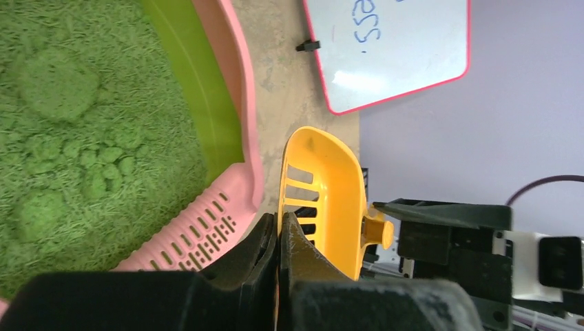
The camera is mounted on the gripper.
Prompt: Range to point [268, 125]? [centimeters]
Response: 50 cm

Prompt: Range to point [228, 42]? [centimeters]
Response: 26 cm

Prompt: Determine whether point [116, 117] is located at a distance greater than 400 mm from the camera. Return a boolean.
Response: False

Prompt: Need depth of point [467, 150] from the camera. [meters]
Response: 0.69 m

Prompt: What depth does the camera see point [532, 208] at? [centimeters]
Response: 65 cm

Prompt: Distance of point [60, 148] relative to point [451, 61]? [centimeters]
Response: 63 cm

